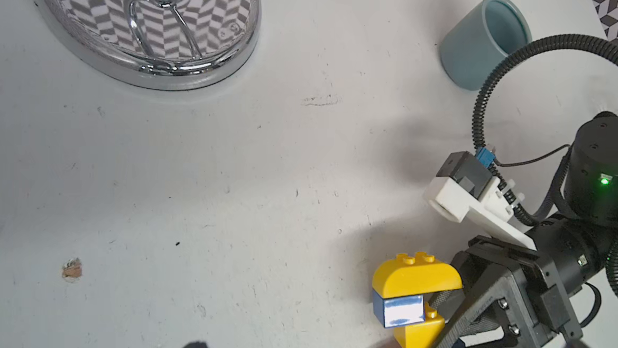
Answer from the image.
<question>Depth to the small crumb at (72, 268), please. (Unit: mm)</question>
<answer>215 millimeters.</answer>
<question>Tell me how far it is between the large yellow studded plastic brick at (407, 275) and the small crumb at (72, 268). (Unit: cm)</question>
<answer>21.6 centimeters.</answer>
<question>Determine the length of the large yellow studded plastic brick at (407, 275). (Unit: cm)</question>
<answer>6.2 centimeters.</answer>
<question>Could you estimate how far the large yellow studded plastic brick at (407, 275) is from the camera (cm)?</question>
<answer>26.2 centimeters.</answer>
